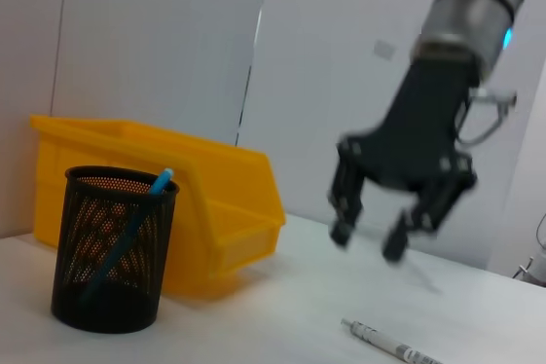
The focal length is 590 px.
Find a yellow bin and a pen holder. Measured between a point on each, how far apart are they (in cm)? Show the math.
Yellow bin: pixel (229, 215), depth ~ 60.1 cm
Pen holder: pixel (105, 198), depth ~ 39.5 cm
Gap in the image plane ~ 8.4 cm
Depth gap = 60.1 - 39.5 = 20.6 cm
Total distance = sqrt(gap in the image plane**2 + depth gap**2) = sqrt(8.4**2 + 20.6**2) = 22.2 cm
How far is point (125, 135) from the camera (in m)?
0.654
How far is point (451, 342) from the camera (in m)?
0.523
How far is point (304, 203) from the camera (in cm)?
91.3
